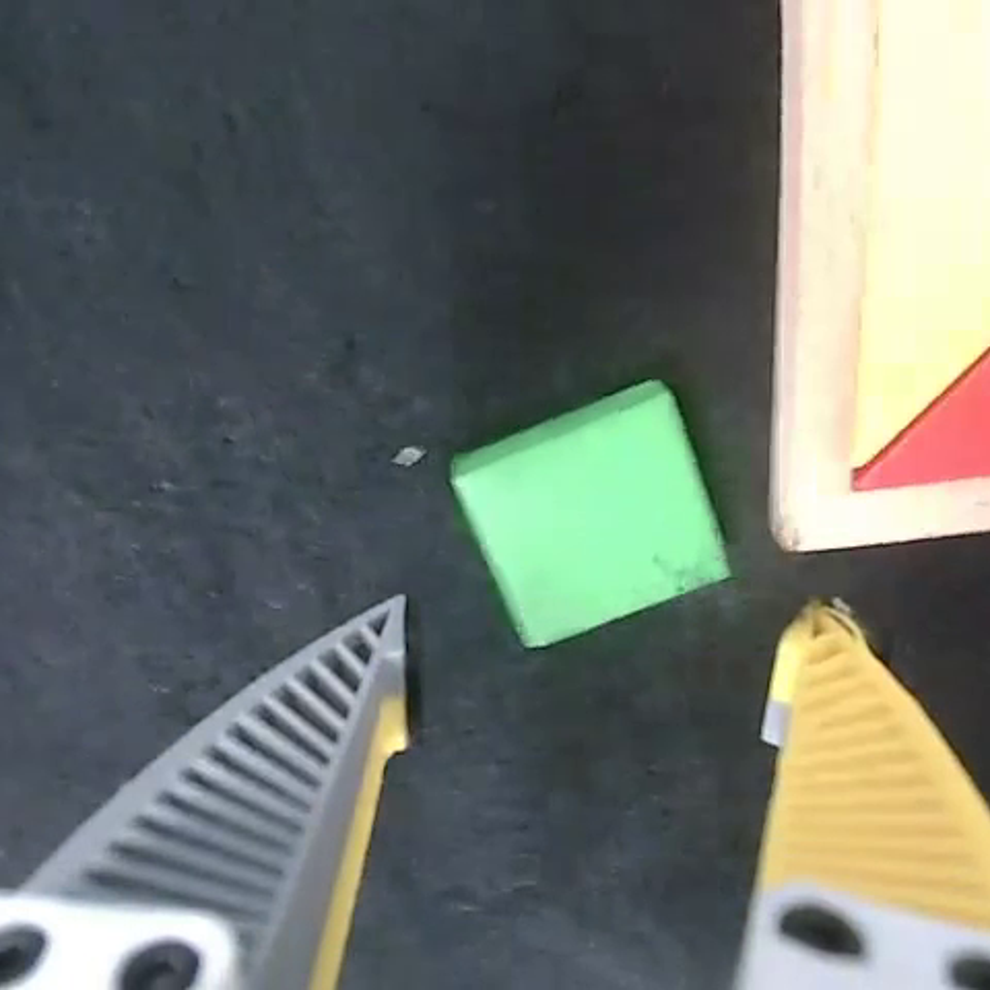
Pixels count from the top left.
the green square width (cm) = 3.6
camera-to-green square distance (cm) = 14.7
